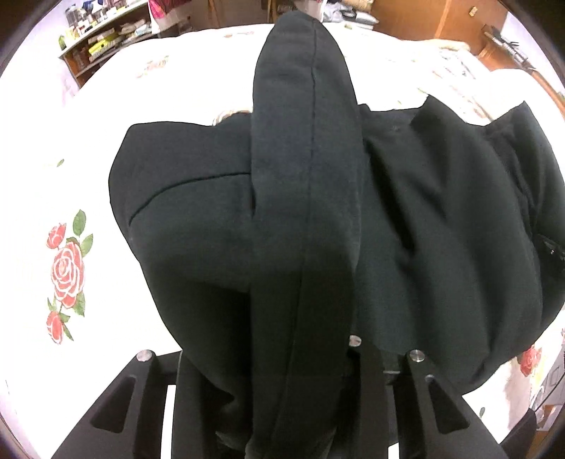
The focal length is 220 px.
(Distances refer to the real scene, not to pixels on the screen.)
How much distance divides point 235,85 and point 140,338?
391 millimetres

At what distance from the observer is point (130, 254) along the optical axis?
0.196 m

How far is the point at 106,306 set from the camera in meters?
0.174

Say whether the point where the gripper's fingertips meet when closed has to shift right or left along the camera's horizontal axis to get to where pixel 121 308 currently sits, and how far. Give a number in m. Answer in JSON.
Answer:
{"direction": "left", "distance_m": 0.166}

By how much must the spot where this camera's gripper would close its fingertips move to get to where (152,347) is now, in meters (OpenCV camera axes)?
(-0.123, 0.068, 0.037)

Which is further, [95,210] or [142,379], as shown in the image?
[95,210]

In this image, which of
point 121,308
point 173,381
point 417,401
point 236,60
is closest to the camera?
point 417,401

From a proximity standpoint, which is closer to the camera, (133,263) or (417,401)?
(417,401)

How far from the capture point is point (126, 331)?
0.554 feet

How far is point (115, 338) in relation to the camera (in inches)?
6.47

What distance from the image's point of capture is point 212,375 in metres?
0.066

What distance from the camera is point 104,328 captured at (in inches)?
6.53

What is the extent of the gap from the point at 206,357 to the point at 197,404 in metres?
0.022

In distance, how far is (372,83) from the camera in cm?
31.0

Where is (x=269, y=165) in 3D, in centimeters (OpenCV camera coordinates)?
(-0.4, -3.3, 8.8)

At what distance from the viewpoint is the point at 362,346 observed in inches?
2.96

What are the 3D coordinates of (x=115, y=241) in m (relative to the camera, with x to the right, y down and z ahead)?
(-0.189, -0.001, 0.199)

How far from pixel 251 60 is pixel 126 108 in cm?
27.0

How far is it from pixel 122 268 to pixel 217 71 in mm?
391

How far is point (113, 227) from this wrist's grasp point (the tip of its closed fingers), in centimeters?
21.7

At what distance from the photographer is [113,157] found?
239 mm

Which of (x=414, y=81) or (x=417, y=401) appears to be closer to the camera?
(x=417, y=401)

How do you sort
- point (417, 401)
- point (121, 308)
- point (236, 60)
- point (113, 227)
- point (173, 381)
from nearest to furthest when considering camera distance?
1. point (417, 401)
2. point (173, 381)
3. point (121, 308)
4. point (113, 227)
5. point (236, 60)

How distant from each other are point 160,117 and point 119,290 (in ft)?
0.886

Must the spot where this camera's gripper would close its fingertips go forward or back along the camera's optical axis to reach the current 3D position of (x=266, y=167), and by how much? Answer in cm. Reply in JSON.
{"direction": "back", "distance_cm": 4.2}

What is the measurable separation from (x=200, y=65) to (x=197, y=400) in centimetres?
53.8

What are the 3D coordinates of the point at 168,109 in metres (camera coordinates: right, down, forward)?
(-0.184, -0.221, 0.276)
